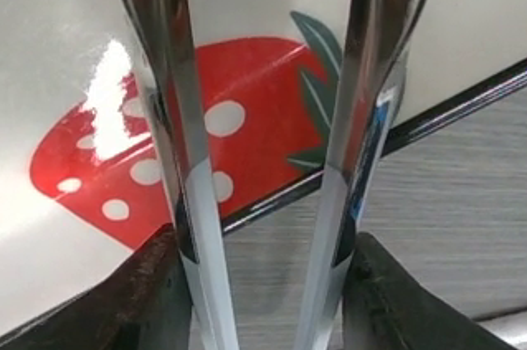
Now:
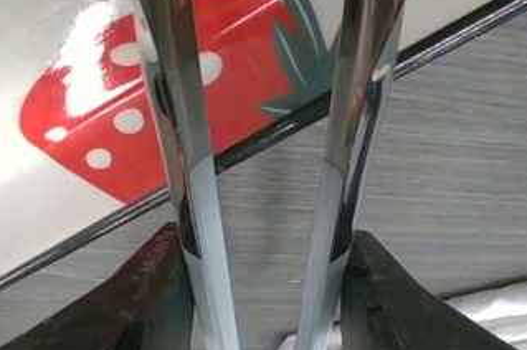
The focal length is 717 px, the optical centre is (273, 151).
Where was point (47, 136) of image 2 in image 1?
[60, 187]
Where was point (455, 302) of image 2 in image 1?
[497, 322]
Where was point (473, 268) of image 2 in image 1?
[518, 290]
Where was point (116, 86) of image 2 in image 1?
[130, 138]
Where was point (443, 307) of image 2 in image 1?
on the gripper
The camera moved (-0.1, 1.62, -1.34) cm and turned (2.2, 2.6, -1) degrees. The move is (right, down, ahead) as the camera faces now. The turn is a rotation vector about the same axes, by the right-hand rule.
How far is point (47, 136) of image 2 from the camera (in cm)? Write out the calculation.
In image 1: (60, 187)
Lens distortion: small
Corrected for the turn = (60, 187) rotated by (-2.2, -2.6, 1) degrees = (23, 211)
Disparity in y = 211 - 136 = 75 px
Pixels from centre = 211 - 151 = 60 px
Depth = (focal length × move down - pixels from centre × move ahead) / disparity = (717 × 1.62 - 60 × (-1.34)) / 75 = (1161.54 - (-80.4)) / 75 = 1241.94 / 75 = 16.6 cm
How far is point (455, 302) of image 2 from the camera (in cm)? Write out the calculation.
In image 1: (497, 322)
Lens distortion: small
Corrected for the turn = (497, 322) rotated by (-2.2, -2.6, 1) degrees = (461, 353)
Disparity in y = 353 - 302 = 51 px
Pixels from centre = 353 - 151 = 202 px
Depth = (focal length × move down - pixels from centre × move ahead) / disparity = (717 × 1.62 - 202 × (-1.34)) / 51 = (1161.54 - (-270.68)) / 51 = 1432.22 / 51 = 28.1 cm
